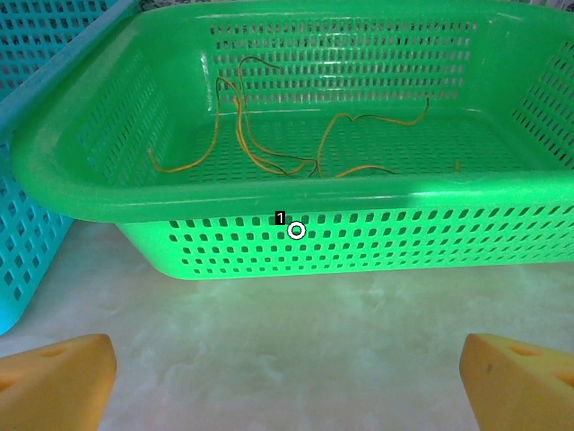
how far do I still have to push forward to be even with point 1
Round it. 0.07 m
